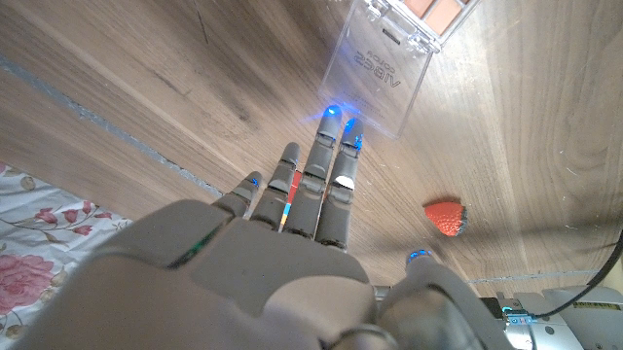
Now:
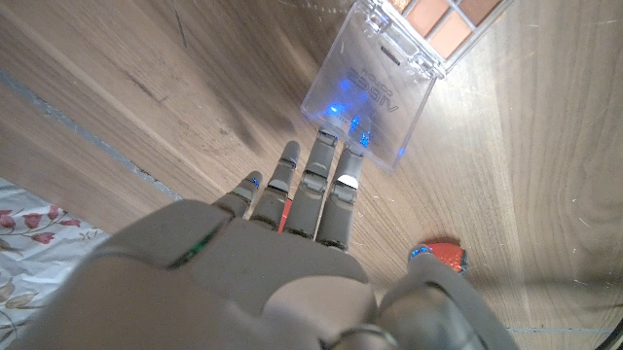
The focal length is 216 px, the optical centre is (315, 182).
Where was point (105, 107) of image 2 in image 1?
[134, 105]
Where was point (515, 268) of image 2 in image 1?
[511, 220]
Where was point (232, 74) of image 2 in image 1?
[249, 64]
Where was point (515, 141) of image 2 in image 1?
[506, 102]
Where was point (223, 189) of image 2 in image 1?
[243, 171]
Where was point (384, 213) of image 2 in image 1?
[391, 179]
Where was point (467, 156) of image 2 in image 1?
[464, 120]
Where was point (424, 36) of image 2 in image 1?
[421, 17]
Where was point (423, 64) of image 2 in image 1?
[421, 41]
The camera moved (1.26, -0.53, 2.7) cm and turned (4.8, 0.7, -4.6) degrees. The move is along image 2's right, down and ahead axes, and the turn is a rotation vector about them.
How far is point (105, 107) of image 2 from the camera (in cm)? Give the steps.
In image 1: (134, 105)
Lens distortion: small
With the camera's turn undone = (134, 105) rotated by (-4.8, -0.7, 4.6) degrees = (141, 110)
Parallax in x = 141 - 105 = 36 px
Pixels from centre = 141 - 315 = -174 px
Depth = (focal length · move right - pixels from centre · move ahead) / parallax = (216 · 1.26 - (-174) · 2.7) / 36 = (272.16 - (-469.8)) / 36 = 741.96 / 36 = 20.6 cm
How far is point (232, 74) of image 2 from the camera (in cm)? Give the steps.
In image 1: (249, 64)
Lens distortion: small, but non-square pixels can throw off triangulation
Estimated depth ≈ 17.1 cm
